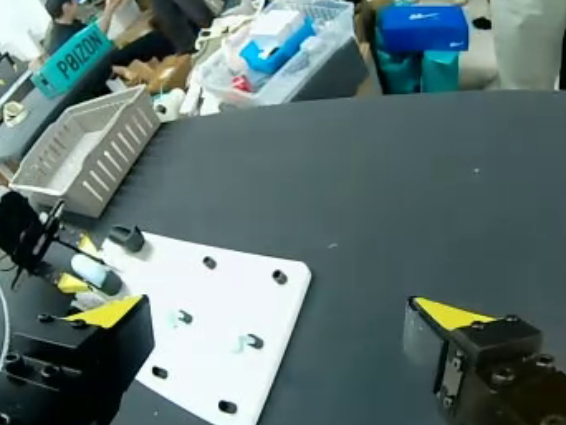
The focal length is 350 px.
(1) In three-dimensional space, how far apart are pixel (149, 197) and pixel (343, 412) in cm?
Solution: approximately 38 cm
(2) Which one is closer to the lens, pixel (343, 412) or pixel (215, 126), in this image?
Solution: pixel (343, 412)
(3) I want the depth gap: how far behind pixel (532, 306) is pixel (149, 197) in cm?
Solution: approximately 27 cm
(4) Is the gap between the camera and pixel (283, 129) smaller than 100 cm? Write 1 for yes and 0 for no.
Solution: 1
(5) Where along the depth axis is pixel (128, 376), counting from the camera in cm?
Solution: approximately 9 cm
